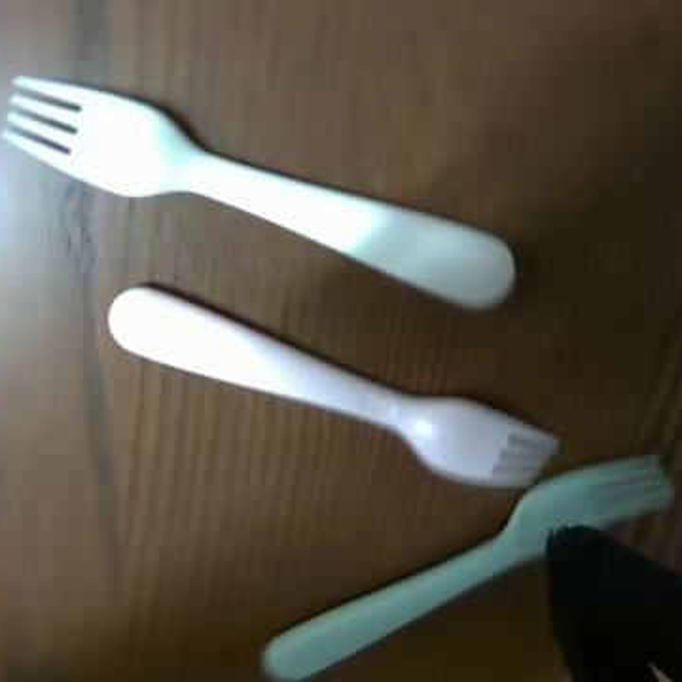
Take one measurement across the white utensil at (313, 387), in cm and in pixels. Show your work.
True size: about 16.1 cm
Endpoints: (108, 314), (540, 468)
Size in pixels = sqrt((540 - 108)^2 + (468 - 314)^2) = 459 px
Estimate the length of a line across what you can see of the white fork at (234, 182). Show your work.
True size: about 16.1 cm
Endpoints: (12, 109), (512, 275)
Size in pixels = sqrt((512 - 12)^2 + (275 - 109)^2) = 527 px
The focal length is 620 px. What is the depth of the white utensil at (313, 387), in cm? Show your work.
Distance from the camera = focal length * true size / size in pixels = 620 * 16.1 / 459 = 21.7 cm
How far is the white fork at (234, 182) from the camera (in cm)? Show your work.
Distance from the camera = focal length * true size / size in pixels = 620 * 16.1 / 527 = 18.9 cm
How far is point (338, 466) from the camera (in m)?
0.22
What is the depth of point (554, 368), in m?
0.21
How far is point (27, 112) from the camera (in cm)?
18.0
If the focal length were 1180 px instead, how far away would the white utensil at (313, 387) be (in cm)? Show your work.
Distance from the camera = focal length * true size / size in pixels = 1180 * 16.1 / 459 = 41.4 cm
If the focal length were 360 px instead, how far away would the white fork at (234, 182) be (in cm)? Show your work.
Distance from the camera = focal length * true size / size in pixels = 360 * 16.1 / 527 = 11.0 cm
